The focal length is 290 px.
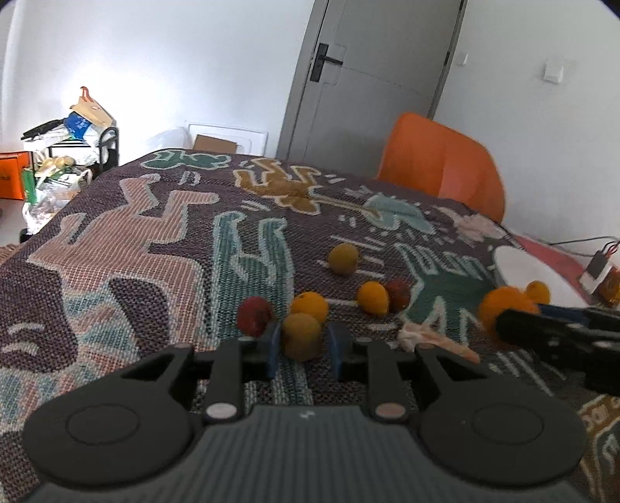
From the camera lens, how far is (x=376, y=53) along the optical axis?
129.9 cm

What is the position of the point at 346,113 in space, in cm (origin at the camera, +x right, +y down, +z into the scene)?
(23.0, -83.7, 150.7)

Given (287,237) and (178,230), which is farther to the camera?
(287,237)

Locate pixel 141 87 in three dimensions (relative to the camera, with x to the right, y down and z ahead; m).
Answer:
(-0.955, -0.991, 1.240)

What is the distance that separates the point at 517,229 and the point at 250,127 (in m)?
1.45

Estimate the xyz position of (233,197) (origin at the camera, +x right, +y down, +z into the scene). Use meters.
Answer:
(-0.083, -0.070, 0.317)

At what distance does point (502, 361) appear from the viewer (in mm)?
195

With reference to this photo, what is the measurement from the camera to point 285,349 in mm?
159

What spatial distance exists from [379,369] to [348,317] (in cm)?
12.6

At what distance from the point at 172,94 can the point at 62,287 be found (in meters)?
1.61

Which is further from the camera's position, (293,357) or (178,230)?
(178,230)

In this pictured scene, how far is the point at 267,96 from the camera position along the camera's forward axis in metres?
1.40

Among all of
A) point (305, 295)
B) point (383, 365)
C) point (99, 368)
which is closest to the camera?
point (383, 365)

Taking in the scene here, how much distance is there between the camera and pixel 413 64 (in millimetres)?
1339

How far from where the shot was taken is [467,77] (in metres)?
1.19

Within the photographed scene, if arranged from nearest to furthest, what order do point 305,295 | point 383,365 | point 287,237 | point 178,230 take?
point 383,365 < point 305,295 < point 178,230 < point 287,237

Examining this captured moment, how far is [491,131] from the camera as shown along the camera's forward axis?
106.8 centimetres

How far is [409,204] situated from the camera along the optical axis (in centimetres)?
41.6

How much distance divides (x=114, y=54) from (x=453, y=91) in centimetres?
201.8

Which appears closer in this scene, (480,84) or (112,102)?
(480,84)

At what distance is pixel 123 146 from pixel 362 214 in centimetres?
173.0

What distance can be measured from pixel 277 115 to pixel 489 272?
147.4cm

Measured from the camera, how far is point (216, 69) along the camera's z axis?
1.27m
